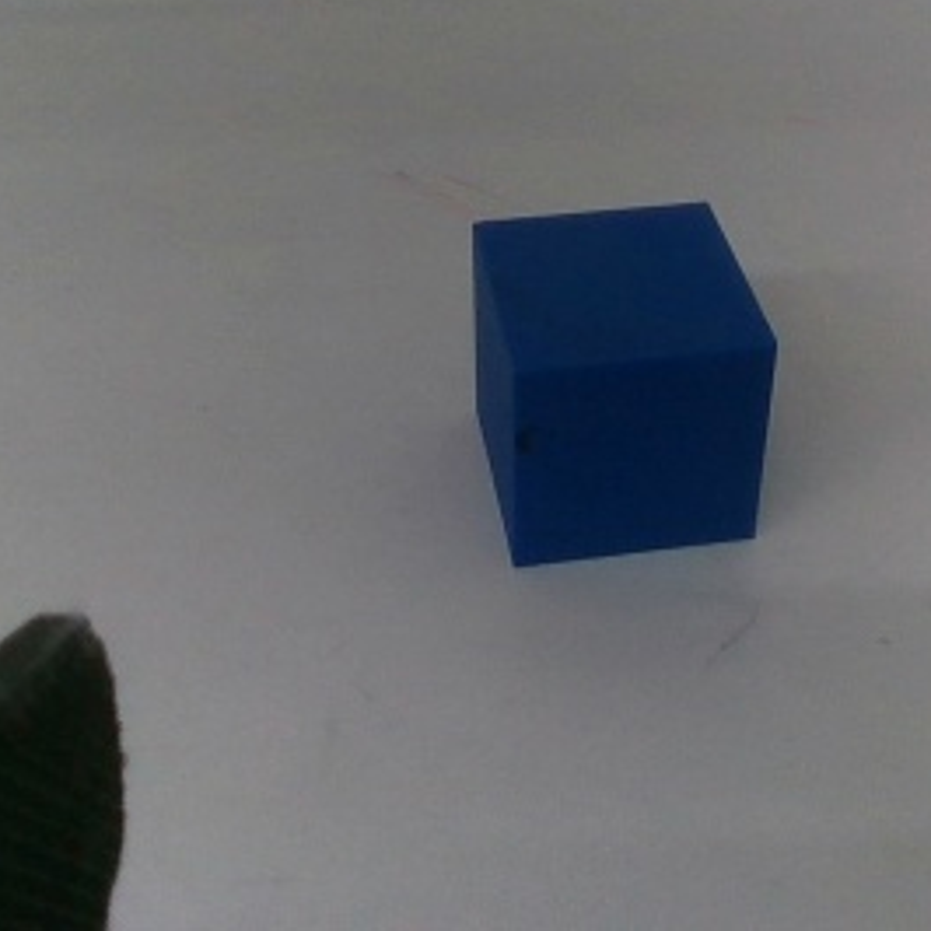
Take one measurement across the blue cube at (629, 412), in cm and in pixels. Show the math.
Physical size ≈ 6.8 cm
Endpoints: (612, 210), (641, 549)
Apparent size = √((641 − 612)² + (549 − 210)²) = 340 px
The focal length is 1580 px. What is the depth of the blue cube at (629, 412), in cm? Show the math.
Distance = focal length × physical size / apparent size = 1580 × 6.8 / 340 = 31.6 cm
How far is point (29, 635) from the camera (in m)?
0.111
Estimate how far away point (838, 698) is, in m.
0.285
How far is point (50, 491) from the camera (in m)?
0.332
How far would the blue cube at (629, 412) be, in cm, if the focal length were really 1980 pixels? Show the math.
Distance = focal length × physical size / apparent size = 1980 × 6.8 / 340 = 39.6 cm
